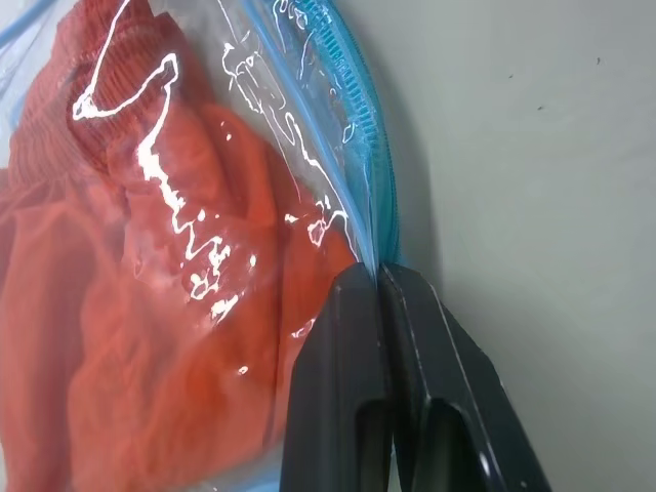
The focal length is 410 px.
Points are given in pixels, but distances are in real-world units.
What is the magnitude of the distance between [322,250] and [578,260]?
6.2cm

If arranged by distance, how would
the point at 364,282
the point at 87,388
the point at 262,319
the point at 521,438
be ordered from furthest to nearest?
the point at 87,388
the point at 262,319
the point at 364,282
the point at 521,438

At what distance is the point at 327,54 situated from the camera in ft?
0.37

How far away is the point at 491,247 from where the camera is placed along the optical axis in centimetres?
10.6

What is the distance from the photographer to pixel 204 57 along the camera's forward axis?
135 mm

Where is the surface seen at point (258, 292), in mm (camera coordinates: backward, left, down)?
(-106, 18, 12)

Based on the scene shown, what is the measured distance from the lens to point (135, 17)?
0.449 ft

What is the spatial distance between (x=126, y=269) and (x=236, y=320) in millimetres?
56

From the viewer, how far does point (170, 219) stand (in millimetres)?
123

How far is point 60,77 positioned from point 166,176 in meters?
0.07

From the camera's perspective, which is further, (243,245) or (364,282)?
(243,245)

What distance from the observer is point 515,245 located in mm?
103

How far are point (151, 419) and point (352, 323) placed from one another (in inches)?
3.34

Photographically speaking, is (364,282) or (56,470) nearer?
(364,282)

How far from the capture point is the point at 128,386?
0.12m

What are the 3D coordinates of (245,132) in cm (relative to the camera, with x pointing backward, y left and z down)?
(-12.1, 2.4, -3.5)

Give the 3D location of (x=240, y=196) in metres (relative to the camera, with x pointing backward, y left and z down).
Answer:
(-0.115, 0.024, -0.015)

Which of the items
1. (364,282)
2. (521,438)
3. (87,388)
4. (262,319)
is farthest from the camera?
(87,388)

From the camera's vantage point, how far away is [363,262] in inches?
3.50

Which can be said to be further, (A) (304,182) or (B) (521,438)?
(A) (304,182)

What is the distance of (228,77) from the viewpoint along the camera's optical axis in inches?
5.13

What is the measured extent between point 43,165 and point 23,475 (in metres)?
0.11

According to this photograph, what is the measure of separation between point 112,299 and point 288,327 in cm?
7.6
